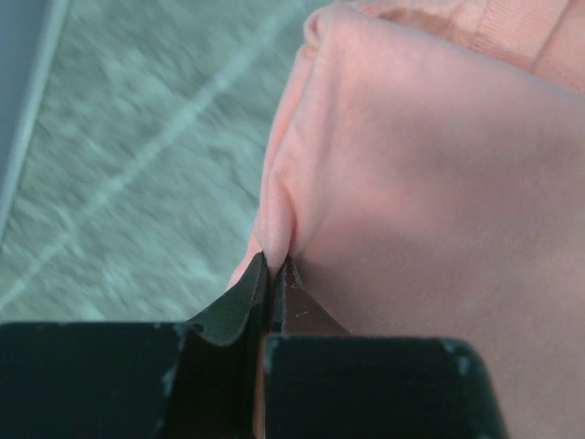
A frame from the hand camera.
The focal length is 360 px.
Operator: Distance from camera to the point at (234, 217) minus distance to the point at (395, 167): what is it? Reply in plain English.
Robot: 3.4 cm behind.
Operator: Distance from camera to the point at (198, 134) minus distance to the point at (306, 298): what is it? Reply in plain English.
Robot: 7.0 cm behind.
Operator: Distance from camera to the point at (356, 54) minus distance to the point at (324, 322): what is it? Reply in plain English.
Robot: 4.4 cm behind.
Operator: how far away is the point at (535, 208) from the camera in this shot
Reply in plain English.
Robot: Looks like 12.3 cm.
Operator: I'm wondering how far the point at (395, 167) is from the point at (535, 208). Reply in plain English.
Robot: Straight line: 5.0 cm.
Operator: I need the actual distance from the point at (234, 217) to the point at (324, 322), not the on-screen one. Reply in plain English.
Robot: They're about 9.8 cm apart.
